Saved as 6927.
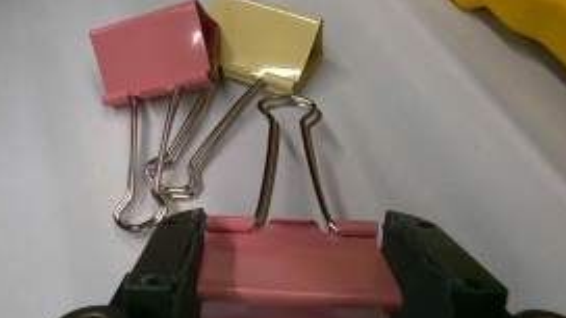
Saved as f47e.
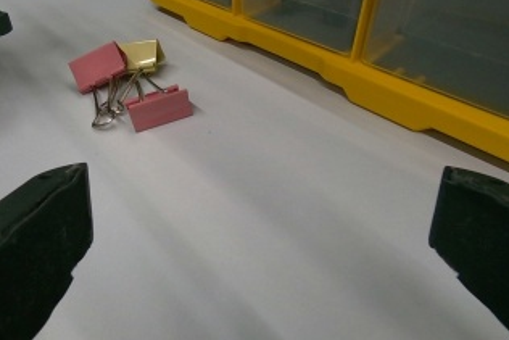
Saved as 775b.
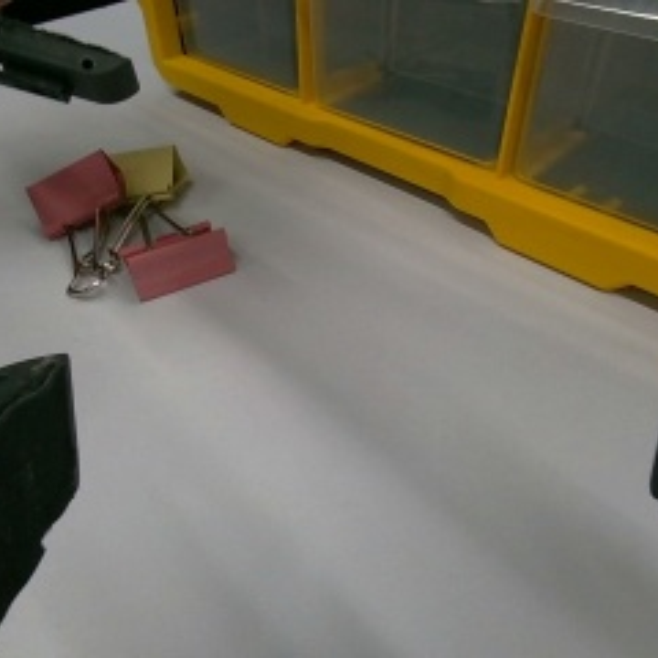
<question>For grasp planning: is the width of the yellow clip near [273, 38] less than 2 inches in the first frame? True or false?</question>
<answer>True</answer>
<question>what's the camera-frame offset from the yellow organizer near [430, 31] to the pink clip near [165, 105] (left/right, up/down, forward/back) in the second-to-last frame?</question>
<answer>6.4 inches to the left, 1.5 inches down, 1.4 inches forward</answer>
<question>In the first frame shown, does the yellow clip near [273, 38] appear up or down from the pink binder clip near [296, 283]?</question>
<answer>Up</answer>
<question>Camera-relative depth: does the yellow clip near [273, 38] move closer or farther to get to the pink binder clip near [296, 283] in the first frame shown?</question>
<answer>Closer</answer>
